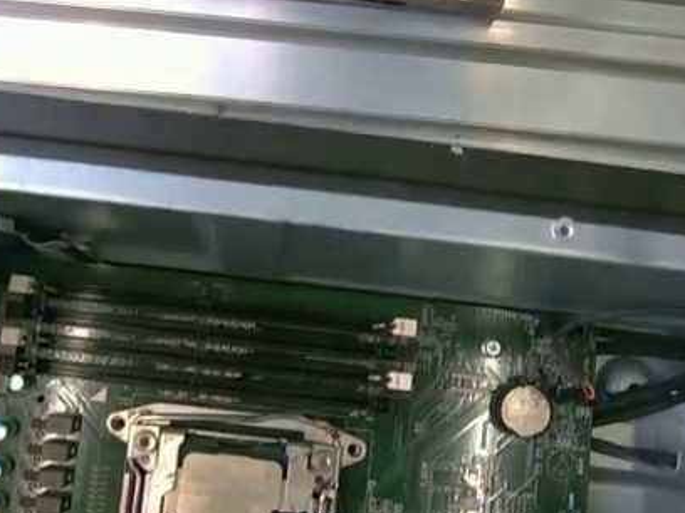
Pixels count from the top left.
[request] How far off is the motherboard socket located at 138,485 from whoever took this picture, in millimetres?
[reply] 248
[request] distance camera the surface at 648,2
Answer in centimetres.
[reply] 34.1
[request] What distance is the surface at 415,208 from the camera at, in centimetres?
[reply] 12.9
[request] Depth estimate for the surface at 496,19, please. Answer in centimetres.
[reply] 33.5
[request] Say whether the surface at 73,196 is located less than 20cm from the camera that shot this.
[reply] yes
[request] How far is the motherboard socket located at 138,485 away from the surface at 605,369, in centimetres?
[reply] 20.6
